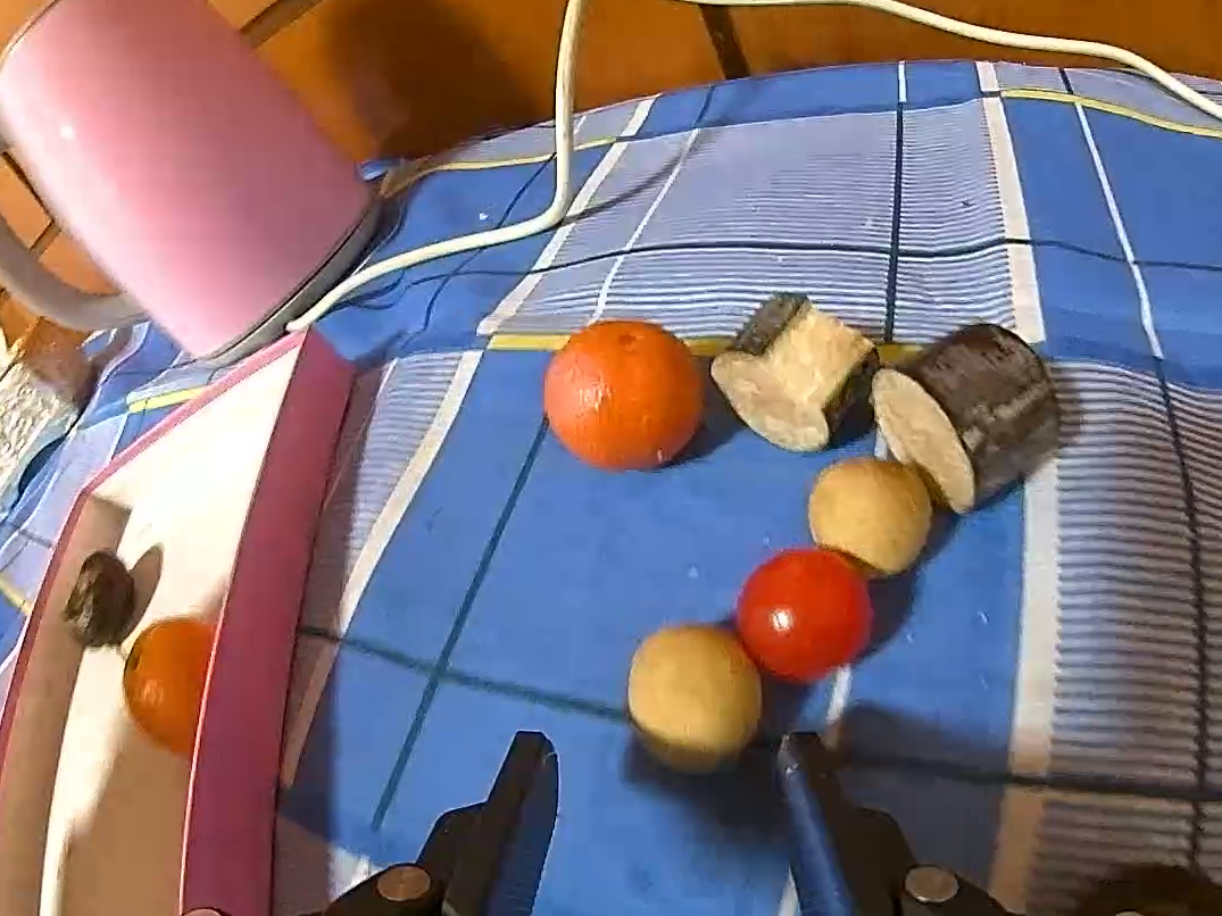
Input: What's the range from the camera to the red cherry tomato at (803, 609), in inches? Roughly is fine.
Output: It's about 5 inches away.
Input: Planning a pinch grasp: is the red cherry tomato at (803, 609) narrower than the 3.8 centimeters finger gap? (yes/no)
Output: yes
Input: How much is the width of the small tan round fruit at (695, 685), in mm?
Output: I'd estimate 25 millimeters.
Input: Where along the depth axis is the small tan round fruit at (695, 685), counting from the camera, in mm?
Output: Maybe 124 millimeters.
